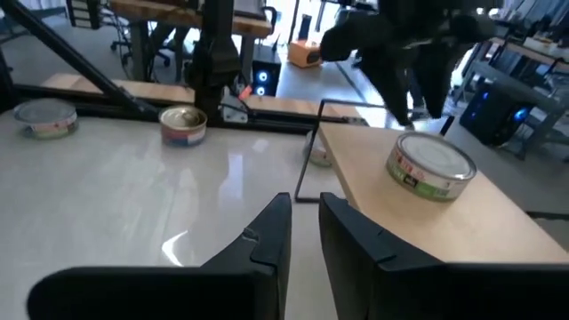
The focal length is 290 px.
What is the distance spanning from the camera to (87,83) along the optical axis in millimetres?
666

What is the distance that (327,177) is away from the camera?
0.557m

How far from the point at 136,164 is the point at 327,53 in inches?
14.80

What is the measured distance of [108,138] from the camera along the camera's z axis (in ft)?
1.741

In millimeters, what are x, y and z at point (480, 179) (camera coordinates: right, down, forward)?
(237, 23, 348)

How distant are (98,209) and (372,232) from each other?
0.428 meters

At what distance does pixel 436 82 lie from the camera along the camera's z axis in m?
0.308

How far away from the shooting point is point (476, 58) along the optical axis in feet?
10.702

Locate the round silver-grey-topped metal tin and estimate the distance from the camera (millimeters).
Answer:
(430, 167), 288 millimeters

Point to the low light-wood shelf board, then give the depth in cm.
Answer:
(444, 223), 28.1 cm

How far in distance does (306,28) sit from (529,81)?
258.8cm

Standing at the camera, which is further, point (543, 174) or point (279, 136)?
point (543, 174)

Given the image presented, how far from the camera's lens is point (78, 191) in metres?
0.415

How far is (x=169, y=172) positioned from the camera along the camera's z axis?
1.587ft

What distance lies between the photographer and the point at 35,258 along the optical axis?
326 millimetres

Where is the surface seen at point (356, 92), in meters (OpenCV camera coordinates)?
(0.802, -0.758, 3.248)

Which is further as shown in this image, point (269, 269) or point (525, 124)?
point (525, 124)

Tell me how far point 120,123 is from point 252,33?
1292mm

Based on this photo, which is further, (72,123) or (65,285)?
(72,123)
